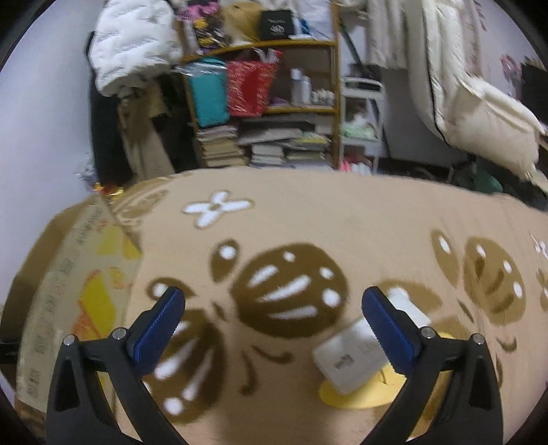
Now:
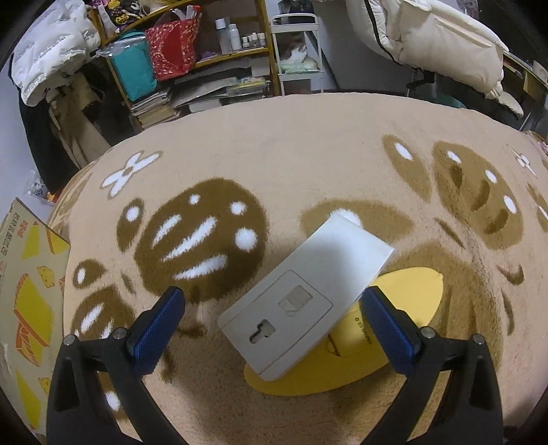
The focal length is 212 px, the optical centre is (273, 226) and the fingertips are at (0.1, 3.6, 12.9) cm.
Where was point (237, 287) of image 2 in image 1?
[322, 331]
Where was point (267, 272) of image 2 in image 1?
[347, 324]
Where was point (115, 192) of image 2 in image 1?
[204, 224]
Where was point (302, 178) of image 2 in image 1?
[373, 258]
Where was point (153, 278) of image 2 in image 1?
[248, 313]
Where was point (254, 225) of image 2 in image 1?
[338, 288]
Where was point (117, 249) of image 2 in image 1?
[209, 278]
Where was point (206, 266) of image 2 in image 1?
[298, 312]
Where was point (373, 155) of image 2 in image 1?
[422, 245]
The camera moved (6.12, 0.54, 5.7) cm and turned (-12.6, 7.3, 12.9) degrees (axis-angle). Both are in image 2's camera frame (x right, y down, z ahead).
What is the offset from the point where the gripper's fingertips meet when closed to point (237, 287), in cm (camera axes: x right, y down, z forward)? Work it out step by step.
Same point in image 1: (322, 331)
Lens distortion: too large to triangulate
Depth by eye ~ 13.5 cm
Right of the camera ~ -2.4 cm
Down from the camera ~ 4.1 cm
Offset = (right, down, depth) - fingertips = (-2.4, 4.1, 13.5) - (0.1, 3.6, 12.9) = (-2.5, 0.5, 0.6) cm
If I closed now, would that point be between the fingertips? maybe
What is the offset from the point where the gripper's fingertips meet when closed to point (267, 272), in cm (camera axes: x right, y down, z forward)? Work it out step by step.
Same point in image 1: (347, 324)
Lens distortion: too large to triangulate
Depth by eye ~ 13.8 cm
Right of the camera = (x - centre x) * depth / focal length = (267 - 273) * 13.8 / 212 = -0.4 cm
Down from the camera = (y - centre y) * depth / focal length = (272 - 226) * 13.8 / 212 = 3.0 cm
Offset = (right, down, depth) - fingertips = (-0.4, 3.0, 13.8) - (0.1, 3.6, 12.9) = (-0.5, -0.6, 0.9) cm
If I closed now, would that point be between the fingertips? maybe
